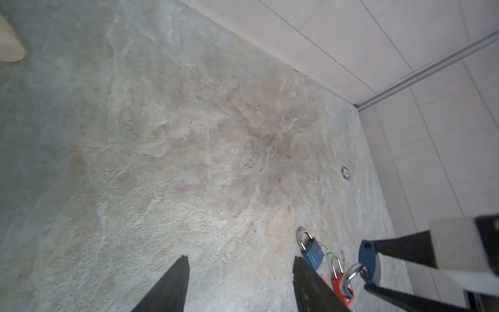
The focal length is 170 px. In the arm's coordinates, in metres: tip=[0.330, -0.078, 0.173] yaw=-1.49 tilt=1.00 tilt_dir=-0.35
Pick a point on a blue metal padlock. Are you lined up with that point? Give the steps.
Blue metal padlock: at (312, 252)
Going straight down, the gripper lands at: (167, 255)
Error right in the image ~ 0.272 m
Error up in the image ~ -0.002 m
Image right, in the arm's axes = (cos(yaw), sin(yaw)) = (cos(-1.49), sin(-1.49)) = (0.081, -0.997)
Image up, in the arm's axes = (-sin(yaw), cos(yaw)) = (0.997, 0.081)
Move = error right * image right + error up * image up = 0.272 * (0.081, -0.997) + (-0.002) * (0.997, 0.081) = (0.020, -0.271) m
Goal = tip + move = (0.330, -0.078) + (0.020, -0.271) = (0.350, -0.349) m
Length of the move = sqrt(0.020**2 + (-0.271)**2) = 0.272 m
Lined up (within 0.02 m)? 0.272 >= 0.02, so no
